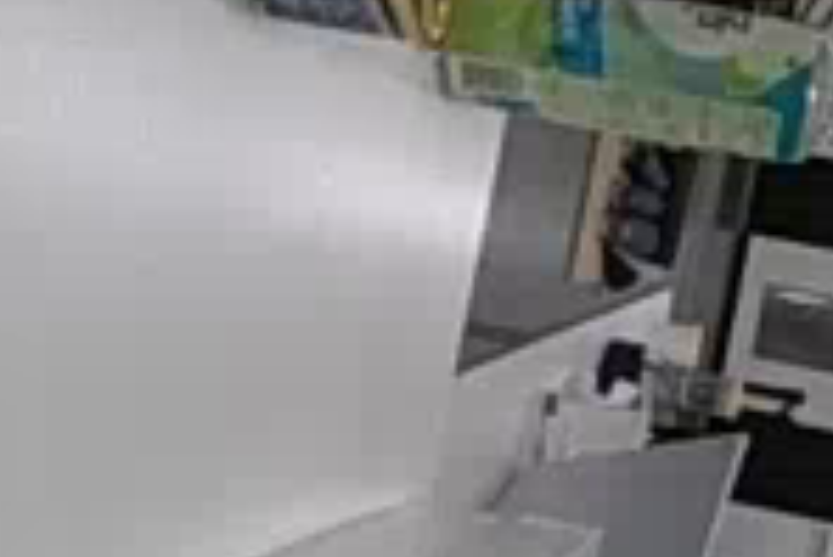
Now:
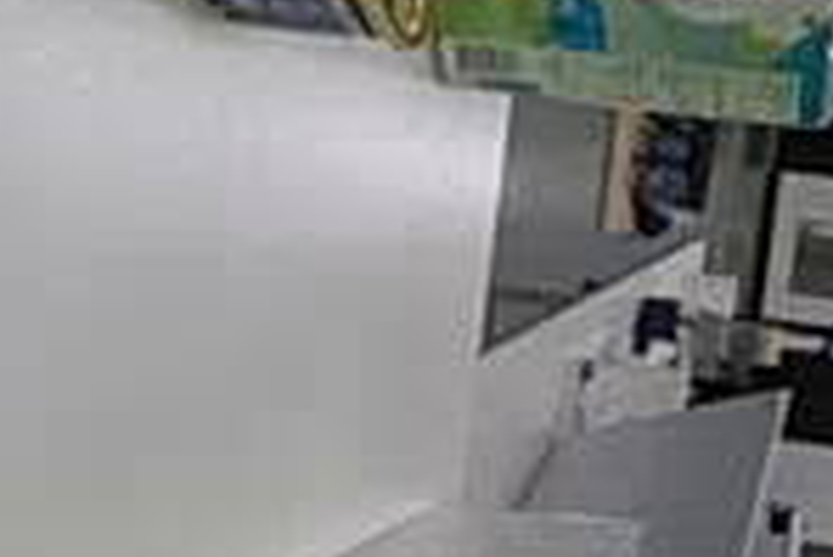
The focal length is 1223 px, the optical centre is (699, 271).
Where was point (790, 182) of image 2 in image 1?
[759, 246]
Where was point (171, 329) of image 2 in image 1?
[191, 290]
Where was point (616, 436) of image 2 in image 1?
[574, 470]
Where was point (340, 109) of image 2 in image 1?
[354, 109]
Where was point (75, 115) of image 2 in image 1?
[132, 83]
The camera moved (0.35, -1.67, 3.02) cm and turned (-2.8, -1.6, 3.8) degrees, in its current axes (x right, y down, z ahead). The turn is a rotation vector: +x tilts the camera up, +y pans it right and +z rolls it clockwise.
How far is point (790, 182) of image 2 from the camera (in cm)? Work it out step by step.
Same point in image 1: (759, 246)
Lens distortion: small
Without the rotation = (759, 246) rotated by (2.8, 1.6, -3.8) degrees = (790, 181)
Shift in y = 181 − 182 = -1 px, too small to triangulate
Depth ≈ 1112.7 cm
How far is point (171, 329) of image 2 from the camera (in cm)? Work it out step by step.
Same point in image 1: (191, 290)
Lens distortion: small
Without the rotation = (191, 290) rotated by (2.8, 1.6, -3.8) degrees = (231, 263)
Shift in y = 263 − 329 = -66 px
Pixels from centre = 263 − 271 = -8 px
Depth = (focal length × move down − pixels from centre × move ahead) / shift = (1223 × (-1.67) − (-8) × 3.02) / (-66) = (-2042.41 − (-24.16)) / (-66) = -2018.25 / (-66) = 30.6 cm
